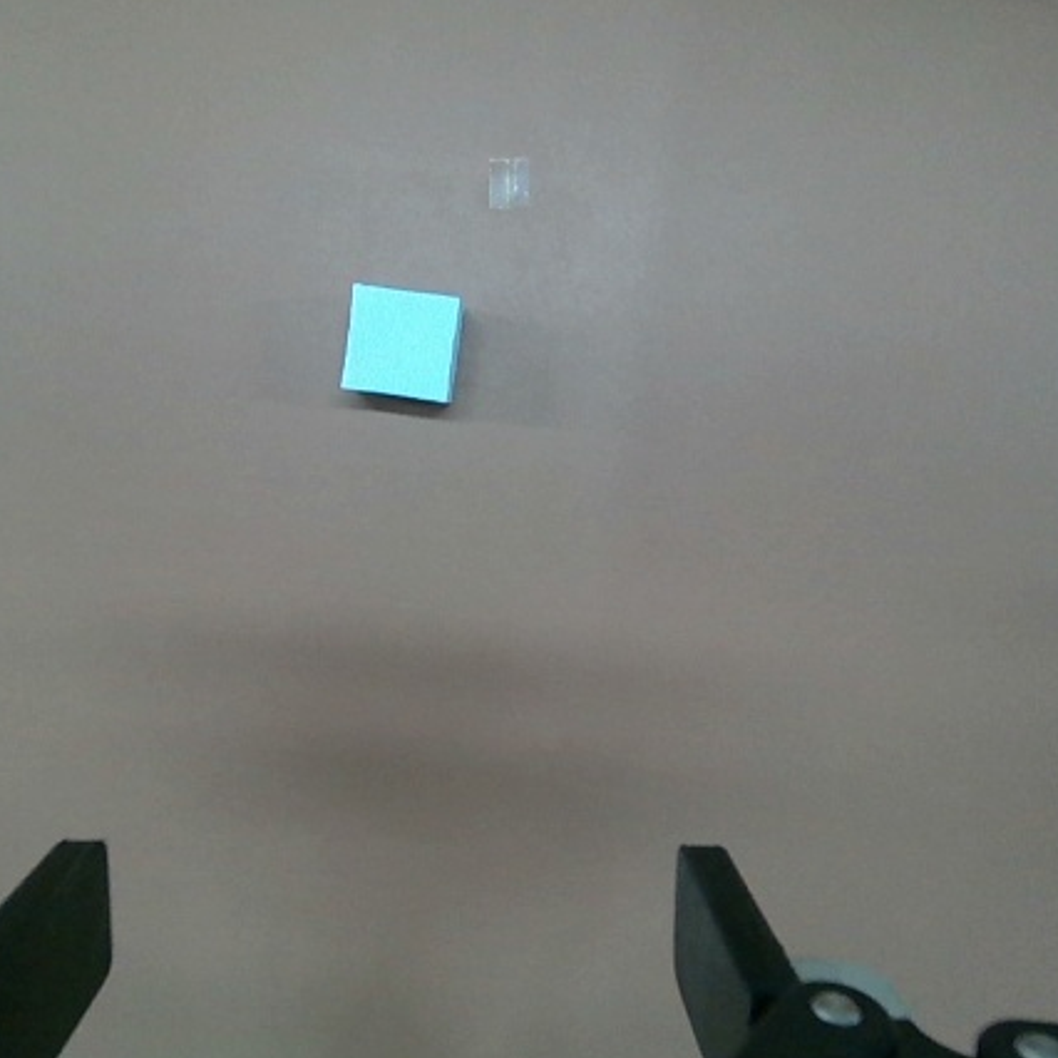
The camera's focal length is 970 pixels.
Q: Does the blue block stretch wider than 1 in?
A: yes
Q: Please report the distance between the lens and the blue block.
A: 22.1 in
